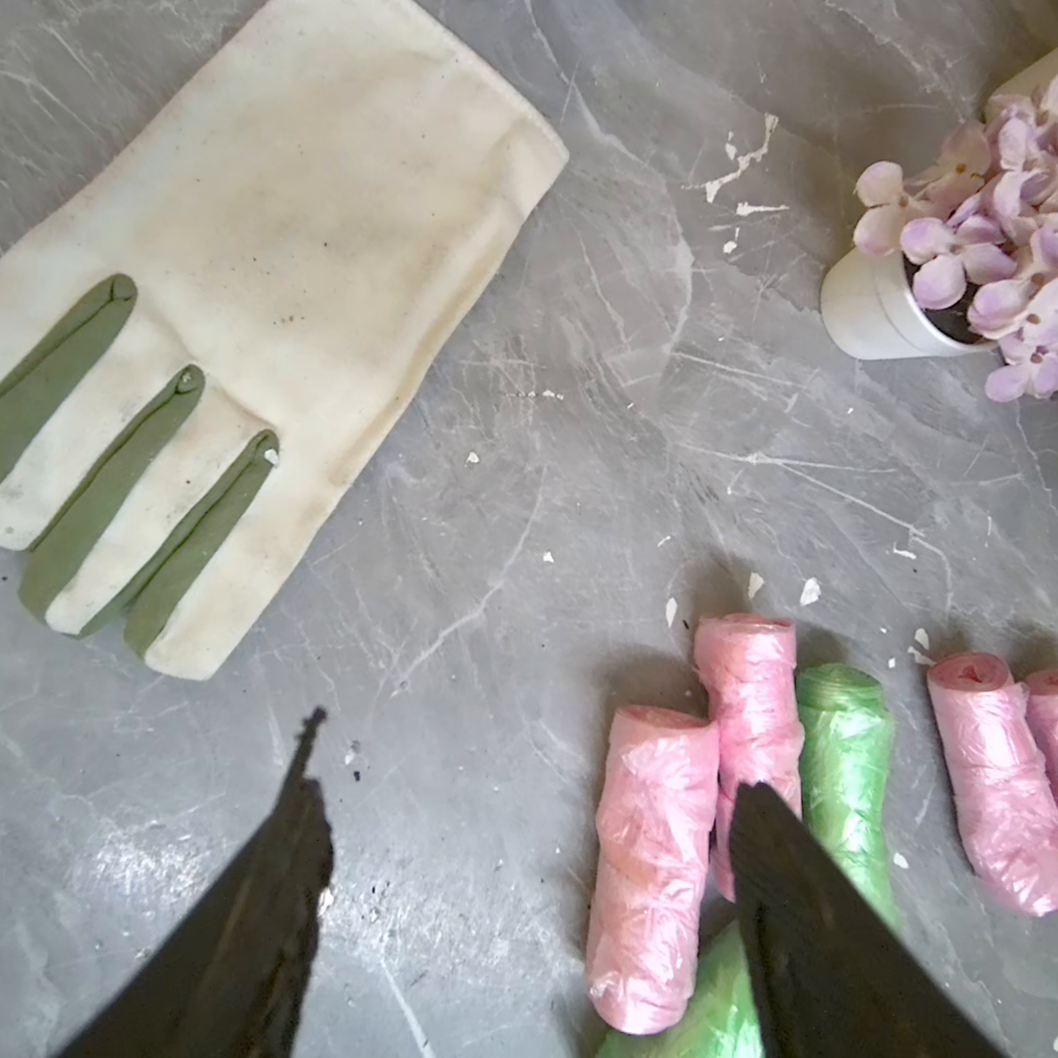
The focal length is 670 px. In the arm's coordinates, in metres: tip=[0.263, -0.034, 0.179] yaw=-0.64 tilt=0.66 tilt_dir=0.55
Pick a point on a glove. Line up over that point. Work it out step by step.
Glove: at (167, 379)
Spot straight below the gripper: (399, 646)
Offset right in the image ≈ -0.084 m
Offset up in the image ≈ 0.092 m
Image right, in the arm's axes = (cos(yaw), sin(yaw)) = (cos(-0.64), sin(-0.64)) = (0.802, -0.597)
Image up, in the arm's axes = (-sin(yaw), cos(yaw)) = (0.597, 0.802)
Move = offset right × image right + offset up × image up = -0.084 × (0.802, -0.597) + 0.092 × (0.597, 0.802) = (-0.012, 0.124) m
Goal = tip + move = (0.263, -0.034) + (-0.012, 0.124) = (0.251, 0.090) m
Length of the move = √((-0.012)² + 0.124²) = 0.125 m
Already lined up (within 0.02 m)? 0.125 ≥ 0.02, so no
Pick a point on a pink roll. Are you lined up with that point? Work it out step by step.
Pink roll: at (659, 781)
Spot straight below the gripper: (399, 646)
Offset right in the image ≈ 0.093 m
Offset up in the image ≈ -0.046 m
Image right, in the arm's axes = (cos(yaw), sin(yaw)) = (cos(-0.64), sin(-0.64)) = (0.802, -0.597)
Image up, in the arm's axes = (-sin(yaw), cos(yaw)) = (0.597, 0.802)
Move = offset right × image right + offset up × image up = 0.093 × (0.802, -0.597) + (-0.046) × (0.597, 0.802) = (0.047, -0.092) m
Goal = tip + move = (0.263, -0.034) + (0.047, -0.092) = (0.310, -0.126) m
Length of the move = √(0.047² + (-0.092)²) = 0.103 m
Lined up (within 0.02 m)? 0.103 ≥ 0.02, so no
